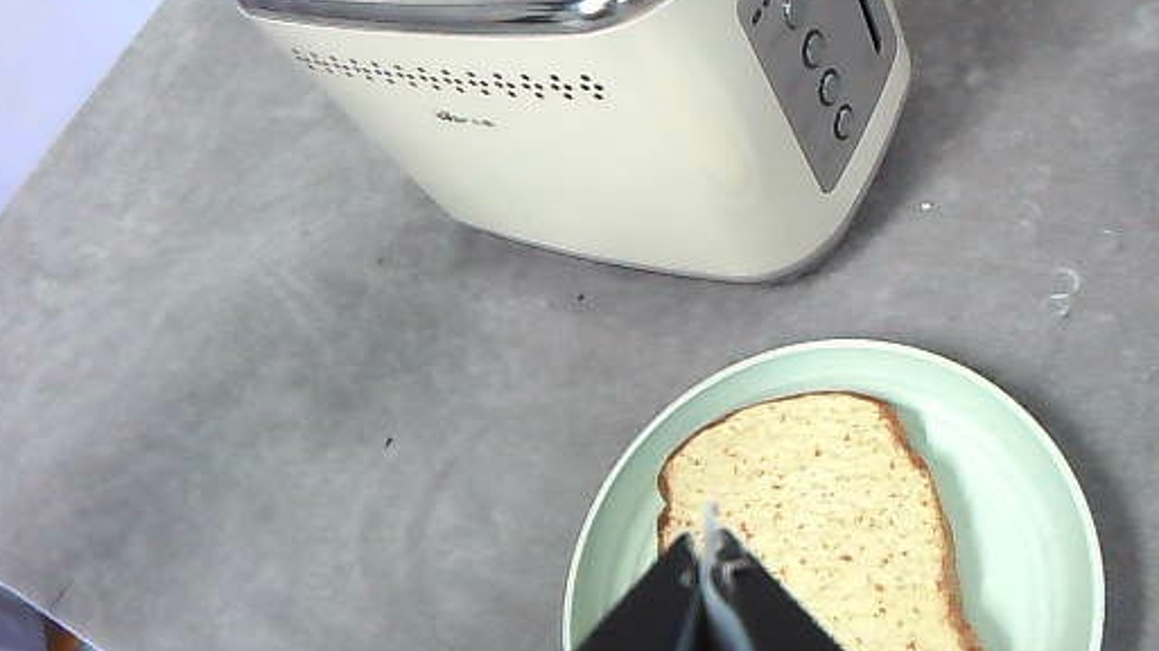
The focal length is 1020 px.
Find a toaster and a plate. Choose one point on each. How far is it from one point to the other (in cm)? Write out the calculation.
Toaster: at (626, 50), depth ≈ 33.7 cm
Plate: at (1029, 552), depth ≈ 36.6 cm
Difference across the image ≈ 22.2 cm
Depth difference = 36.6 - 33.7 = 2.9 cm
Straight-line distance = √(difference across the image² + depth difference²) = √(22.2² + 2.9²) = 22.4 cm
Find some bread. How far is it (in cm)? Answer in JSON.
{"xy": [816, 478], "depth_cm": 39.3}
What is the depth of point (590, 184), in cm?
42.5
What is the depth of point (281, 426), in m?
0.562
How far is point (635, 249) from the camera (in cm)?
46.6
